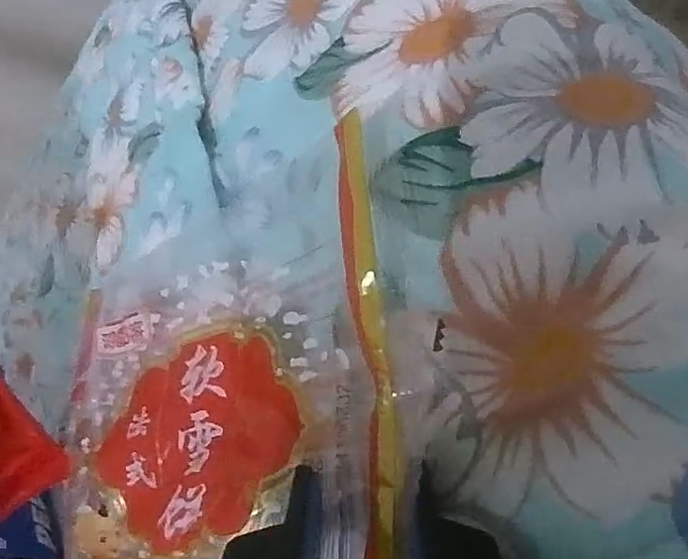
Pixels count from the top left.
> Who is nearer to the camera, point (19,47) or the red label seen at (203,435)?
the red label seen at (203,435)
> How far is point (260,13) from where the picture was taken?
21.9 centimeters
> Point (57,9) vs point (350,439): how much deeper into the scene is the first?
80.2 centimeters
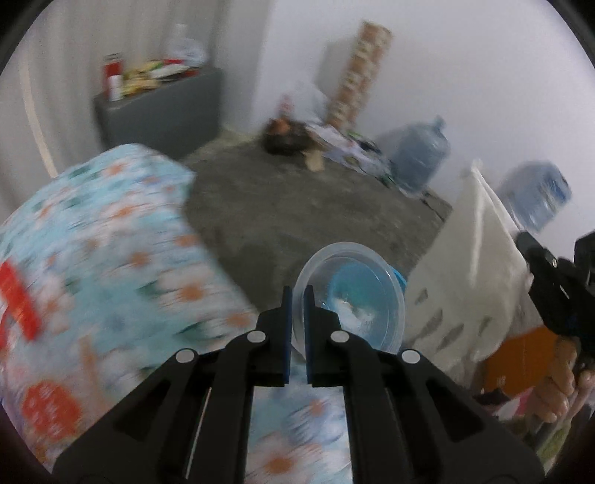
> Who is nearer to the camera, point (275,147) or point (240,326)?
point (240,326)
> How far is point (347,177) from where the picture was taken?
112.5 centimeters
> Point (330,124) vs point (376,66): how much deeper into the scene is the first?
32.2 centimeters
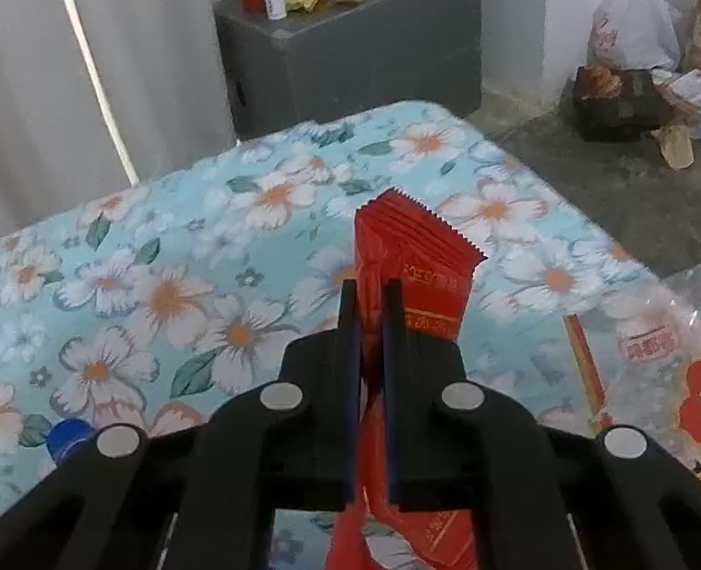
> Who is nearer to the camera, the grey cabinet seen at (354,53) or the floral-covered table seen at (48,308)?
the floral-covered table
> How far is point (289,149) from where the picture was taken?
42.1 centimeters
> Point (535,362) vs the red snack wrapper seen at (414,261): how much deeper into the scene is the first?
14.1 centimeters
